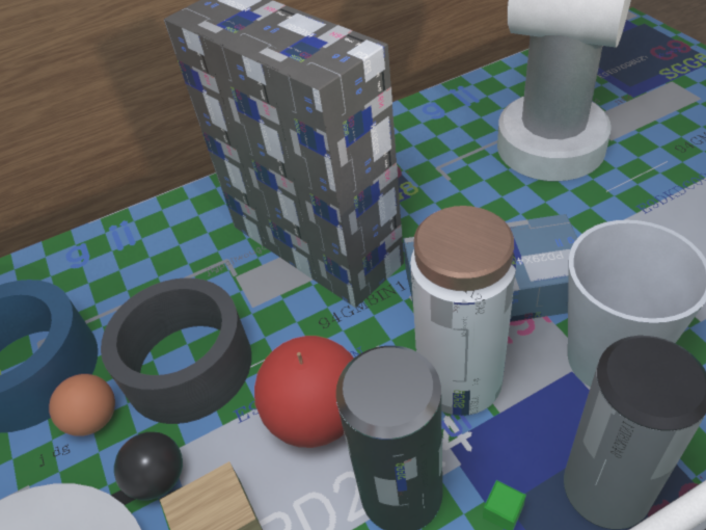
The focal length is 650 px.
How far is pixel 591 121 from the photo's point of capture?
0.600 m

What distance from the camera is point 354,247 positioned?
48.2 centimetres

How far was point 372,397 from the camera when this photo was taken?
0.319m

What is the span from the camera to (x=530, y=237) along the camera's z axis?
504 millimetres

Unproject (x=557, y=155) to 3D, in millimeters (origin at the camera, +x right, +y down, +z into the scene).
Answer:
(184, -99, 577)

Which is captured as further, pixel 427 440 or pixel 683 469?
pixel 683 469

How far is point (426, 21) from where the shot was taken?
0.870 meters

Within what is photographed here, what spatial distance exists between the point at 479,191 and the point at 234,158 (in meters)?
0.231

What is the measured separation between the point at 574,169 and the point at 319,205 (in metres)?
0.264

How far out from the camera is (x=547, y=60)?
0.536m

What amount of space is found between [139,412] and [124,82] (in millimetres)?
413

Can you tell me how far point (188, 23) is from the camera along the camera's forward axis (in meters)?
0.444

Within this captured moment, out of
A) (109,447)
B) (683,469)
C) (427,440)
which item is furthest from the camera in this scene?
(109,447)

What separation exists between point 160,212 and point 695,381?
0.490m

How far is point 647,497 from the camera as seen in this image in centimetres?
35.4

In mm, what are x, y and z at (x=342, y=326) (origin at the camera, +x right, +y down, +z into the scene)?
(-9, 49, 516)
